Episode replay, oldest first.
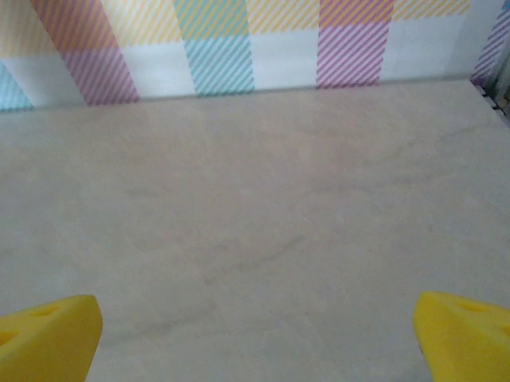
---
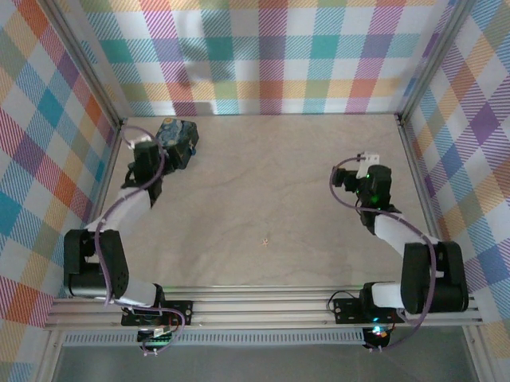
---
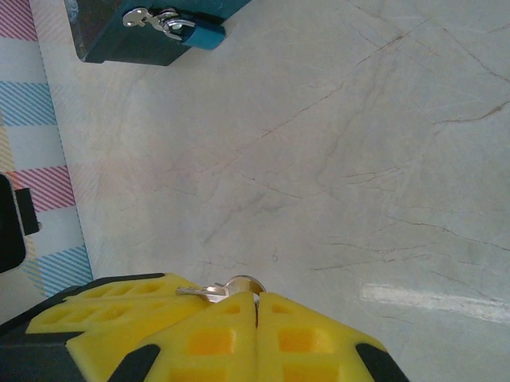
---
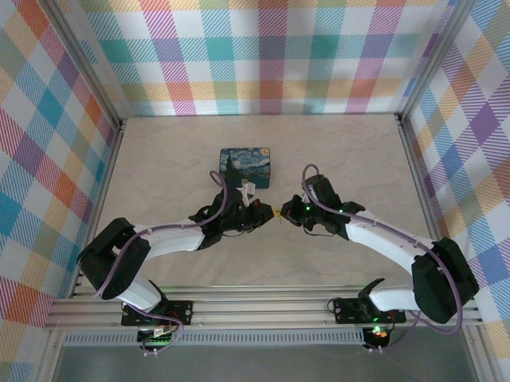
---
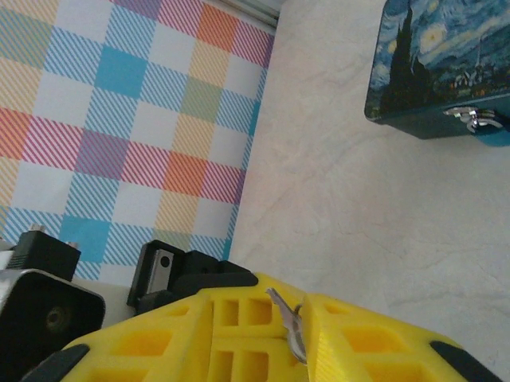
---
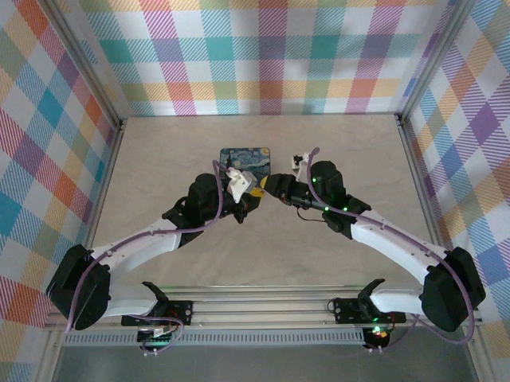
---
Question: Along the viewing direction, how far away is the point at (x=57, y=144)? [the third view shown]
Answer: 25.7 inches

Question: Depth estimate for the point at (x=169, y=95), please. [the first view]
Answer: 18.4 inches

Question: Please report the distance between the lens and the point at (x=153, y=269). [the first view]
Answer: 10.8 inches

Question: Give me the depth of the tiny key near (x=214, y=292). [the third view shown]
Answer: 4.0 inches

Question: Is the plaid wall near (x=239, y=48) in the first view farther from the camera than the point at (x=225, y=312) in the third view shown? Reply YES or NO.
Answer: YES

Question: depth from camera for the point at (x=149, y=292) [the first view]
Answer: 10.2 inches

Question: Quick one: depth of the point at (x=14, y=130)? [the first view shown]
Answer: 17.7 inches

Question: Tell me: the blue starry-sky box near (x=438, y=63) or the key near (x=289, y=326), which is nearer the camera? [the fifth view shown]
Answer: the key

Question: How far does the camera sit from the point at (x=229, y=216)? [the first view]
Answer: 12.1 inches

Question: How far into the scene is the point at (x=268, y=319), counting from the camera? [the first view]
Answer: 9.3 inches

